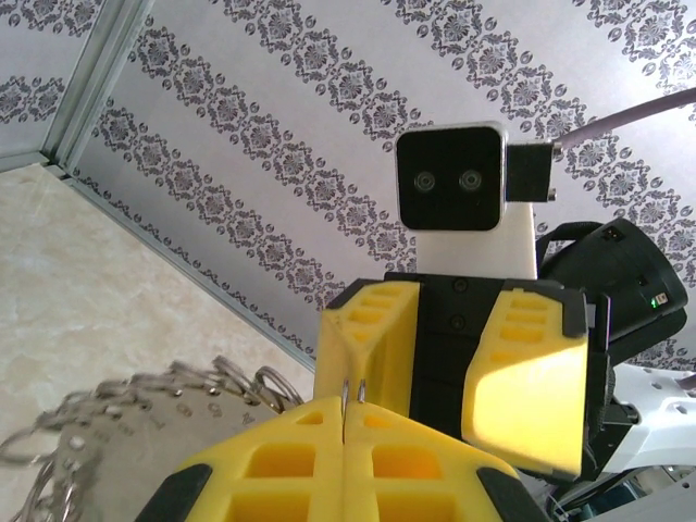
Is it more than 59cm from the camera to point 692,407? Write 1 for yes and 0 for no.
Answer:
0
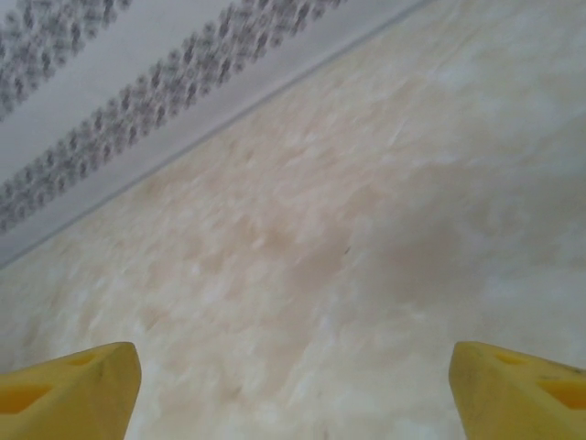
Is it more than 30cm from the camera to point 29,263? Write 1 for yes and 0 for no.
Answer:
1
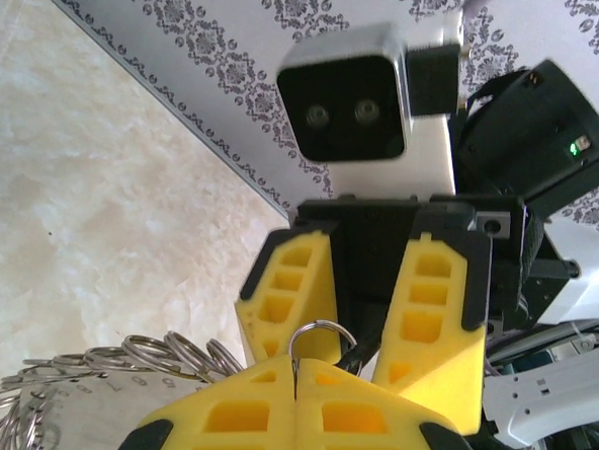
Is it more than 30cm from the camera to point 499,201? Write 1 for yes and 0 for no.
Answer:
0
